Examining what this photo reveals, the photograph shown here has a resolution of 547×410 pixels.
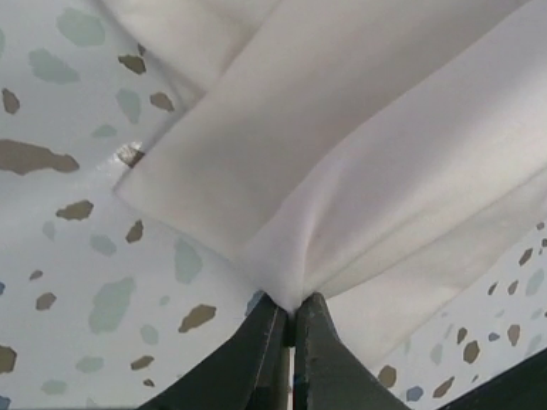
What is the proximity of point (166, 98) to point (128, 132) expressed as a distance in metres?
0.02

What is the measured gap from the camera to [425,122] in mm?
150

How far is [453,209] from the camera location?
14.7cm

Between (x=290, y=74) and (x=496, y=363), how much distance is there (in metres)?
0.27

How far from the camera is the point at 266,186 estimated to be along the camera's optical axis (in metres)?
0.25

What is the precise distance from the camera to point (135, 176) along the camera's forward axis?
22.7cm

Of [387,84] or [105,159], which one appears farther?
[387,84]

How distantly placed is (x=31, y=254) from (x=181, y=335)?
0.251ft

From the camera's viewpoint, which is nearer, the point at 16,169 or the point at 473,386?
the point at 16,169

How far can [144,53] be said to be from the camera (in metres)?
0.21

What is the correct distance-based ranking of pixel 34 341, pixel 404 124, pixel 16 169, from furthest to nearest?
pixel 34 341, pixel 16 169, pixel 404 124

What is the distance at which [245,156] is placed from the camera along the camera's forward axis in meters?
0.24

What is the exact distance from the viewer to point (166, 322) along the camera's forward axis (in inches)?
10.07

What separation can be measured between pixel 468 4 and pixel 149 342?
0.729 ft

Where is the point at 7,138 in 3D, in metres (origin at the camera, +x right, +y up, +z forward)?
(-0.093, 0.023, 0.203)

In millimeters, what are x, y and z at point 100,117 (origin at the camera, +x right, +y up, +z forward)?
(-64, 33, 214)

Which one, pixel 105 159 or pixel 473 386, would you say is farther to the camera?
pixel 473 386

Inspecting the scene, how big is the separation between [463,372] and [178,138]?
261mm

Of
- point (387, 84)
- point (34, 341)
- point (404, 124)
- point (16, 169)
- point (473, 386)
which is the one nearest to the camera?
point (404, 124)

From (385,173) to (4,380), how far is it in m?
0.18

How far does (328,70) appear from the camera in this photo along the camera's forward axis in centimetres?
24.7

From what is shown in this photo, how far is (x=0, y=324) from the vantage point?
224 mm

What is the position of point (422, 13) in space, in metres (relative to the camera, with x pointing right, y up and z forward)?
(0.071, 0.091, 0.257)
